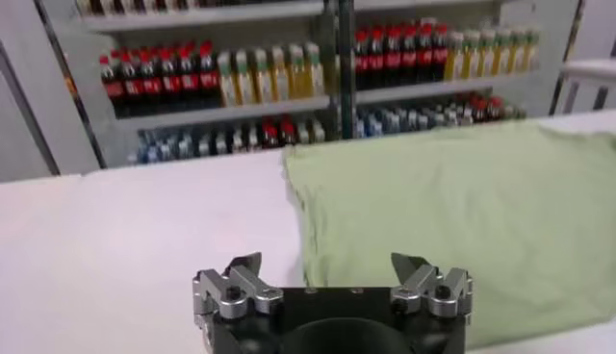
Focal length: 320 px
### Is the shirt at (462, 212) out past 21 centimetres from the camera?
Yes.

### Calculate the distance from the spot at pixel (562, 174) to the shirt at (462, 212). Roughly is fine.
About 21 centimetres.

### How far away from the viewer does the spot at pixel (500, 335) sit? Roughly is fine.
Looks like 27 centimetres.

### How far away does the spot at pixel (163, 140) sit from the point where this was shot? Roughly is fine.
Approximately 144 centimetres.

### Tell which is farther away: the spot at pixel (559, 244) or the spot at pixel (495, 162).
The spot at pixel (495, 162) is deeper.

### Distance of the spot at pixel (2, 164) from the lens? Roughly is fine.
178 centimetres from the camera.

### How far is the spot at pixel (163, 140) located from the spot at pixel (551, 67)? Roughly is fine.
It's about 175 centimetres.

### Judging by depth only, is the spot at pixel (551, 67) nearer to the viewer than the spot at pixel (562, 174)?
No.

